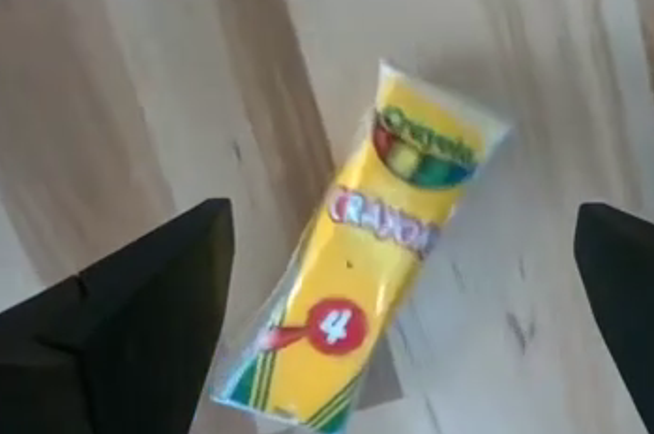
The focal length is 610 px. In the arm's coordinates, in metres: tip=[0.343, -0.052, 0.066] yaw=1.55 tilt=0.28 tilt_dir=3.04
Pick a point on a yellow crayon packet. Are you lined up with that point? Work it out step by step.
Yellow crayon packet: pixel (356, 251)
Going straight down, the gripper lands at: (391, 207)
Offset right in the picture ~ -0.009 m
Offset up in the picture ~ -0.010 m
Picture right, in the arm's axes = (cos(yaw), sin(yaw)) = (cos(1.55), sin(1.55)) = (0.021, 1.000)
Picture up, in the arm's axes = (-sin(yaw), cos(yaw)) = (-1.000, 0.021)
Move = offset right * picture right + offset up * picture up = -0.009 * (0.021, 1.000) + (-0.010) * (-1.000, 0.021) = (0.010, -0.009) m
Target = tip + move = (0.343, -0.052) + (0.010, -0.009) = (0.353, -0.061) m
Distance to move = sqrt(0.010**2 + (-0.009)**2) = 0.013 m
Lined up (within 0.02 m)? 0.013 < 0.02, so yes
